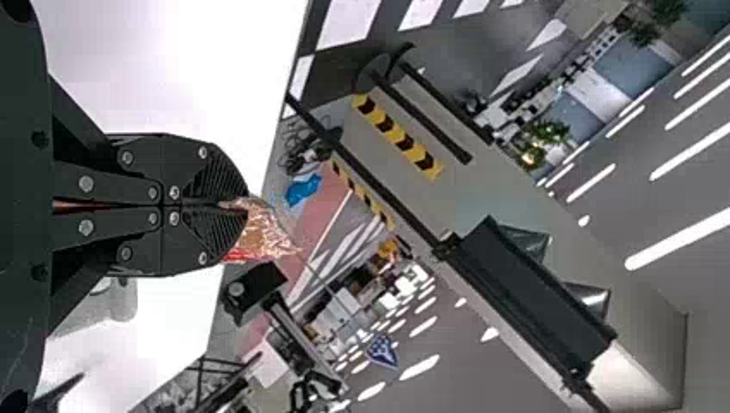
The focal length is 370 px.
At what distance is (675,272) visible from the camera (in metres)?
3.083

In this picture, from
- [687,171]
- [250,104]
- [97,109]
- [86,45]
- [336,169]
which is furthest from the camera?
[687,171]

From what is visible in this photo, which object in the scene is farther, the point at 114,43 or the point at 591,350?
the point at 591,350

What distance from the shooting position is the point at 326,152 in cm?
282.2

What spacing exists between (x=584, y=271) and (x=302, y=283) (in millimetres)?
5077

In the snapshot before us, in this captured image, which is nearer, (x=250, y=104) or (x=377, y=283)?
(x=250, y=104)

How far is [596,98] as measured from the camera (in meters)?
12.618

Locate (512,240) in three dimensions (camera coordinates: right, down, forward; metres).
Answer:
(0.635, 0.153, 1.611)

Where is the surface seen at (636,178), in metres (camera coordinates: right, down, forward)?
(4.337, -0.428, 5.927)

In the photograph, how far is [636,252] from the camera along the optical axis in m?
3.946

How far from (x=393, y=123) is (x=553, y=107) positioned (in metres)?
12.908

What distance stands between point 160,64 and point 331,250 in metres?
6.210

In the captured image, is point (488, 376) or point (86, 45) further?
point (488, 376)

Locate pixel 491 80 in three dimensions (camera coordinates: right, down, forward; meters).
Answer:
(1.905, -1.887, 5.616)

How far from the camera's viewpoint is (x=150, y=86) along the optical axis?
0.395 metres

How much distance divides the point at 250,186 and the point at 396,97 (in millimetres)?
1839

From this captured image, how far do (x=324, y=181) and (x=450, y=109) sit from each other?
4.785 ft

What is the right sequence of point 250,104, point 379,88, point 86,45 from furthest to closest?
point 379,88 > point 250,104 > point 86,45

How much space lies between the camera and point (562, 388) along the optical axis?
2.521 meters

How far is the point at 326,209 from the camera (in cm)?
437.6

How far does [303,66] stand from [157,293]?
54.19 inches

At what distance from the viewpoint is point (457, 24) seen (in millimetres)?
2970

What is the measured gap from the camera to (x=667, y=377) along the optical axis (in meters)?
2.154
